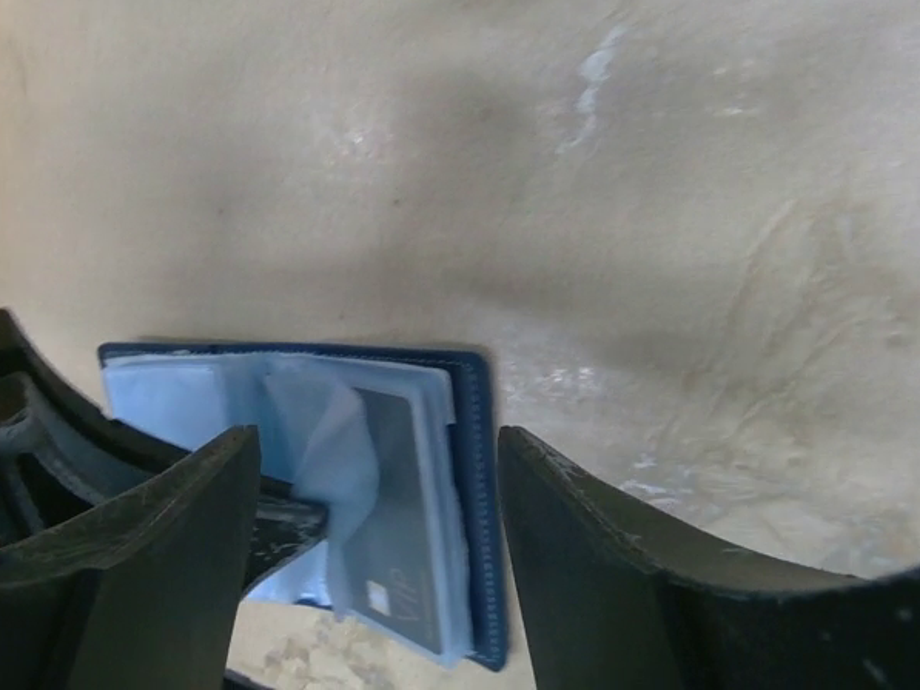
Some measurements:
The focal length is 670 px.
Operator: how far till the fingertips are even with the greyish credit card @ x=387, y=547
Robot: About 13 millimetres along the axis.
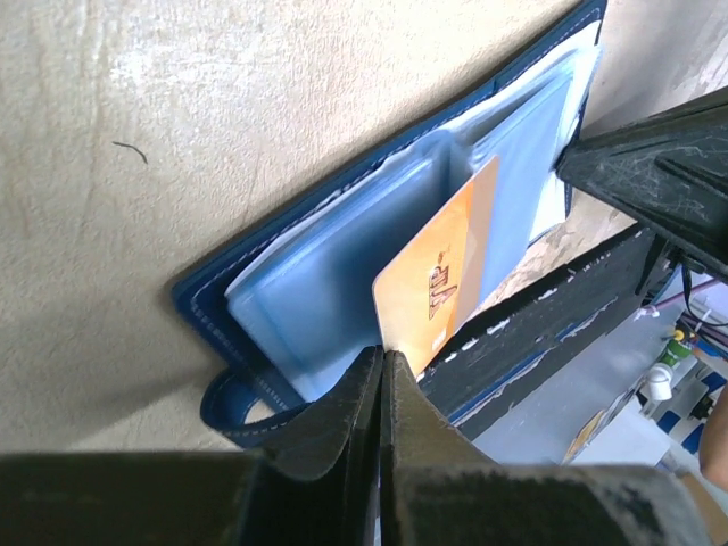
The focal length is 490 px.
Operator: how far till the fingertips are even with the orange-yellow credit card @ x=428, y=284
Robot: About 18 millimetres along the axis.
